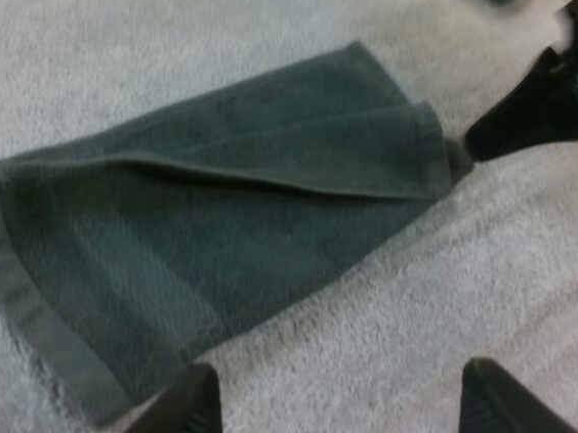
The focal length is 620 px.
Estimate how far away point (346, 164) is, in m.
0.404
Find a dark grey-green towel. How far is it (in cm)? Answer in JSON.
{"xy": [140, 243], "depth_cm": 29.2}
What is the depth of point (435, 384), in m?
0.364
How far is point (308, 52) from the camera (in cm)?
43.7
